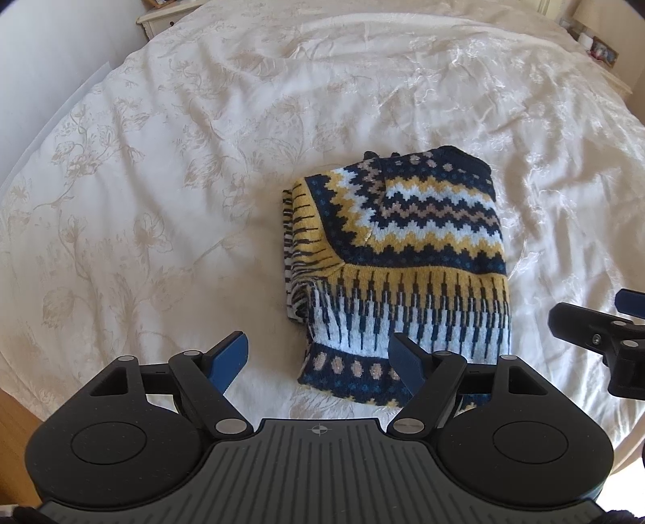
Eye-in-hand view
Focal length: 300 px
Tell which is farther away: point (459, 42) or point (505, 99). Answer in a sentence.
Point (459, 42) sits farther back.
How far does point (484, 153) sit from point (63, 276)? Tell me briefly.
Best guess: 59.8 cm.
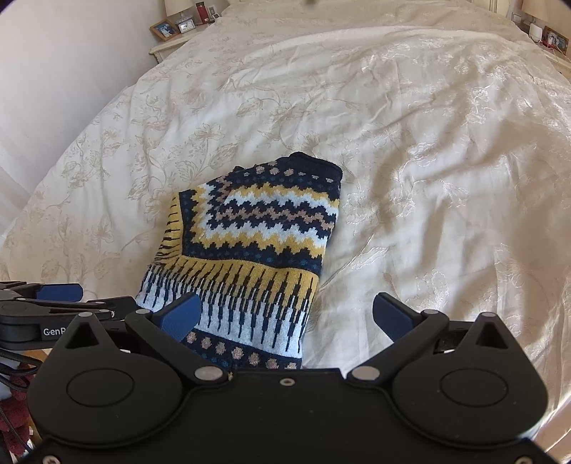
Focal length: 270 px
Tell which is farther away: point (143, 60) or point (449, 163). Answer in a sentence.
Point (143, 60) sits farther back.
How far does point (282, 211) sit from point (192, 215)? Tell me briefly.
Best guess: 13.0 cm.
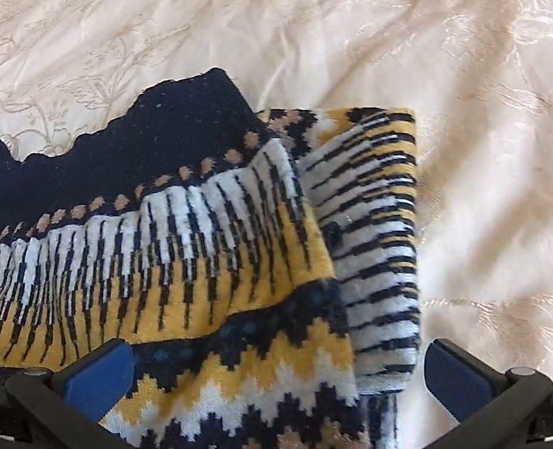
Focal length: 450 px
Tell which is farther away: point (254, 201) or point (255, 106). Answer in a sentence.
Point (255, 106) sits farther back.
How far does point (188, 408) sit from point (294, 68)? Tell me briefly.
Best guess: 21.8 cm.
